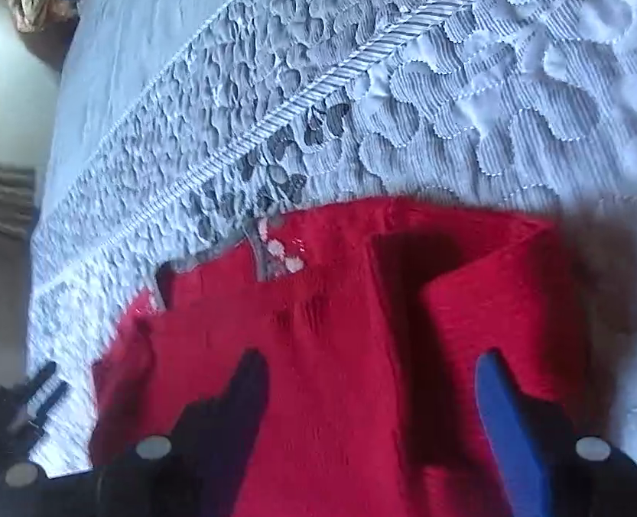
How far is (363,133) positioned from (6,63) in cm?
182.7

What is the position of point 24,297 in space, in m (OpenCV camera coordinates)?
(-0.988, 0.134, 1.347)

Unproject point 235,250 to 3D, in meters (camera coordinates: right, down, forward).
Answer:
(-0.055, -0.005, 0.309)

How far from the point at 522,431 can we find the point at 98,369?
485 millimetres

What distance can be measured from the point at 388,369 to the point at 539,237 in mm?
76

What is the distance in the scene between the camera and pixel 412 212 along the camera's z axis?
18.8cm

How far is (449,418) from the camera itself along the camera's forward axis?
15.5 cm

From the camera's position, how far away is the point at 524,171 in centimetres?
15.4

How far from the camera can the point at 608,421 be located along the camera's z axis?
0.12m

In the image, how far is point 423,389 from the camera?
0.16m

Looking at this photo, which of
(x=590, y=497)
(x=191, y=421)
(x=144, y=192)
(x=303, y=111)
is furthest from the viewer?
(x=144, y=192)

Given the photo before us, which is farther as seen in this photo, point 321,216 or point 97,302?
point 97,302

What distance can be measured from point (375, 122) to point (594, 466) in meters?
0.19

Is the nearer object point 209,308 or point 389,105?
point 389,105

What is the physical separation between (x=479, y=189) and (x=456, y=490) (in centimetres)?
11.3

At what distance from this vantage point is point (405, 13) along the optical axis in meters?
0.21

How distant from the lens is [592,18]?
0.430 ft

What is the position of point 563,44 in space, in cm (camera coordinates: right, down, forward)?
(8.9, -7.9, 14.3)

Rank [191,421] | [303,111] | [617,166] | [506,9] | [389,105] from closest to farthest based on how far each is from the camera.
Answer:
[191,421]
[617,166]
[506,9]
[389,105]
[303,111]

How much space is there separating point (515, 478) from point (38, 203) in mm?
1545

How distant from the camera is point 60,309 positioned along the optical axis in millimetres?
679

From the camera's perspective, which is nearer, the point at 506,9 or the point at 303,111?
the point at 506,9

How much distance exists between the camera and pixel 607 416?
11.8cm
